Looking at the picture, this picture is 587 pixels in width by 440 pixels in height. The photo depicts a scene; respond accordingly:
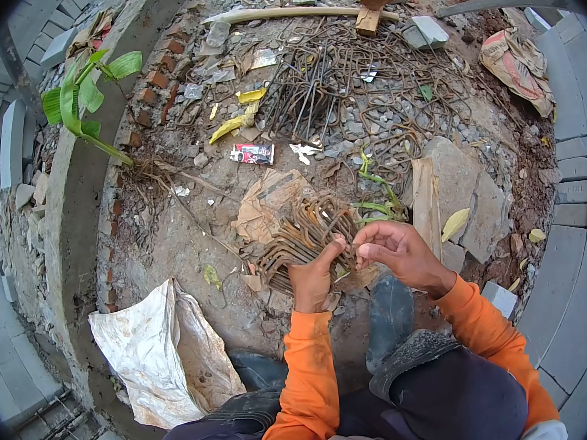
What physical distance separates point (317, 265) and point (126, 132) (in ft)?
2.12

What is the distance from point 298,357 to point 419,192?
402mm

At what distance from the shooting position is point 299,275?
0.33 m

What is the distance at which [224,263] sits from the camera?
1.793 feet

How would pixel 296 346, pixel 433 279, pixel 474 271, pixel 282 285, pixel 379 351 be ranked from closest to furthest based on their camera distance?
pixel 433 279
pixel 296 346
pixel 282 285
pixel 379 351
pixel 474 271

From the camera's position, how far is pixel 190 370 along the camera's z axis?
0.52 metres

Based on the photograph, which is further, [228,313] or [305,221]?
[228,313]

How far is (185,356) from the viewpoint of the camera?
526 mm

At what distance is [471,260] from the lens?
542 millimetres

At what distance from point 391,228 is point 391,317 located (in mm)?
278

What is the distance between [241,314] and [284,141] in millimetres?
458

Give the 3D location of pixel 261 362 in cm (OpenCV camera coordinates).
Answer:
(-8.1, 35.7, 49.8)

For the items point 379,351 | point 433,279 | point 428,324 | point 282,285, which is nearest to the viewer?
point 433,279

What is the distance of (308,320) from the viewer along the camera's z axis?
0.32 metres

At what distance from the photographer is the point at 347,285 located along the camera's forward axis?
0.52 metres

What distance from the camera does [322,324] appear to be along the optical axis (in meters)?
0.33

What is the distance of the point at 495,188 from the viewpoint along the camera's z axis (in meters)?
0.45

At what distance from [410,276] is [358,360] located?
401 mm

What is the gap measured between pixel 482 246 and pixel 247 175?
65.6 cm

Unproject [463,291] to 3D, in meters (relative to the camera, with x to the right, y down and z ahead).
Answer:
(0.243, 0.100, 0.254)

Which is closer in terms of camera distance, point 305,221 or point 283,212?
point 305,221

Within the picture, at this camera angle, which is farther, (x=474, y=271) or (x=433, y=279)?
(x=474, y=271)

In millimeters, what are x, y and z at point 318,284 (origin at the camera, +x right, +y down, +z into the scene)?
(36, 92, 319)
